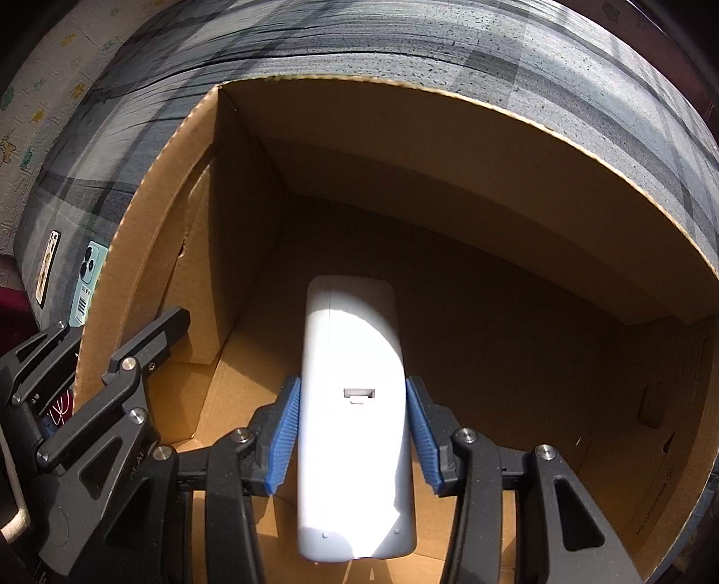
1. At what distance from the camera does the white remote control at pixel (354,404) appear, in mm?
104
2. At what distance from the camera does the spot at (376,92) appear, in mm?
77
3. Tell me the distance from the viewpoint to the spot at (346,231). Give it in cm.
18.1
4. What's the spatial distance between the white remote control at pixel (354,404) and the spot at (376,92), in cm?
11.9
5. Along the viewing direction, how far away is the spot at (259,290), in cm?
18.7
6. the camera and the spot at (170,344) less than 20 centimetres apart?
Yes.
